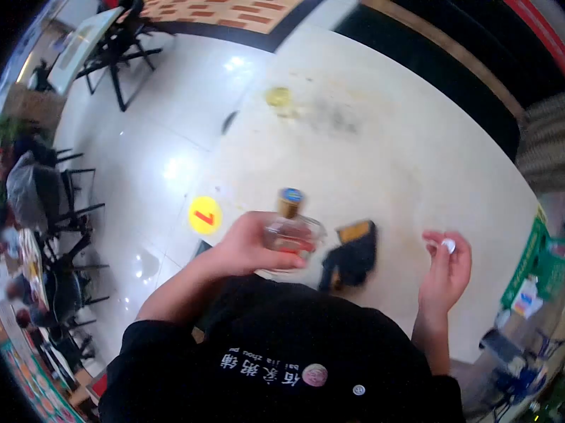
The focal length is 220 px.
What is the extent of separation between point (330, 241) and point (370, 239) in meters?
0.095

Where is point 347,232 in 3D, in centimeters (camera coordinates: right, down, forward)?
(15.0, 4.9, 49.0)

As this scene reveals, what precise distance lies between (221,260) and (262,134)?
107.7cm

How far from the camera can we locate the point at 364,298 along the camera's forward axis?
0.464 meters

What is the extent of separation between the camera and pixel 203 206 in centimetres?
54.3

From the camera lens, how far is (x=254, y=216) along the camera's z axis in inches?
10.25

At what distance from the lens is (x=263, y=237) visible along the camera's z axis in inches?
9.67

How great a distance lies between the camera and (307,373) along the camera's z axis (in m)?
0.144

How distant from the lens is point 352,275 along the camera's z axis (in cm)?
46.5

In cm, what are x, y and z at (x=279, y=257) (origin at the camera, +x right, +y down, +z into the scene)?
(-0.4, 5.1, 23.8)

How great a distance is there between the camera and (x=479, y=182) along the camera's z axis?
440 millimetres

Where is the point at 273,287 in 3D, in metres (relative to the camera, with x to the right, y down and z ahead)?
(-0.019, 0.148, 0.408)

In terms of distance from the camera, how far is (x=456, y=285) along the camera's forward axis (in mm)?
202

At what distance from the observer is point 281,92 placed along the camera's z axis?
0.433 meters
